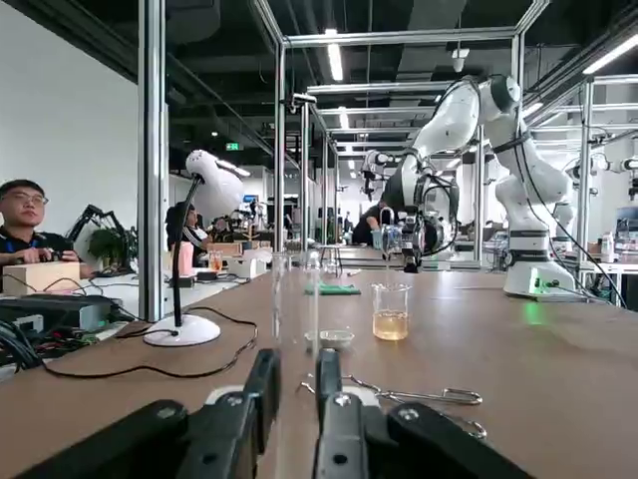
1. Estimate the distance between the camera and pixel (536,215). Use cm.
119.3 cm.
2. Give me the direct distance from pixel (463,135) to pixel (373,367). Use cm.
54.8 cm.
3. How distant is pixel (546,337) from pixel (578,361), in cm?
13.8 cm.
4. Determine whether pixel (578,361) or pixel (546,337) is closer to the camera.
Pixel (578,361).
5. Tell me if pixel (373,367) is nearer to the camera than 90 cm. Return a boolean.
True
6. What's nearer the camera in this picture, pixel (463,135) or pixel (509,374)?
Pixel (509,374).
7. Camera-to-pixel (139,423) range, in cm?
9.8 cm.
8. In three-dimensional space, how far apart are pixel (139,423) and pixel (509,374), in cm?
58.0 cm.
